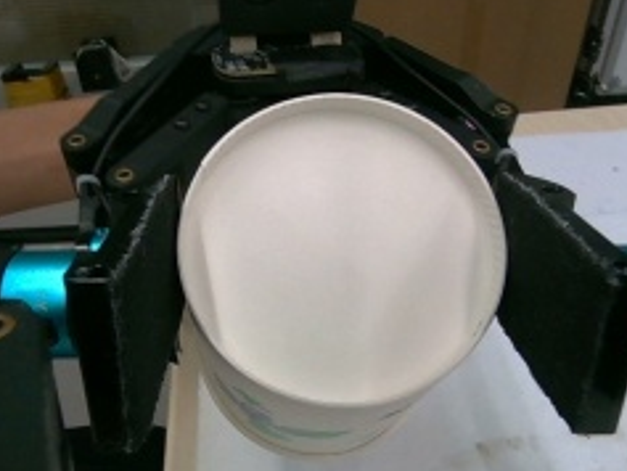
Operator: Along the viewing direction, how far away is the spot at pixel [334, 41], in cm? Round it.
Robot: Approx. 19cm.
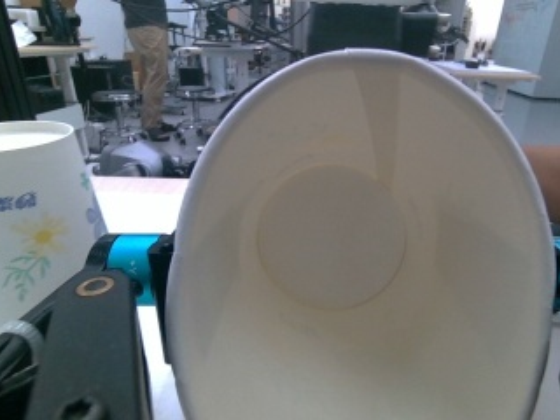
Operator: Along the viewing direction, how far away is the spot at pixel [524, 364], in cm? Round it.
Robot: Approx. 7cm.
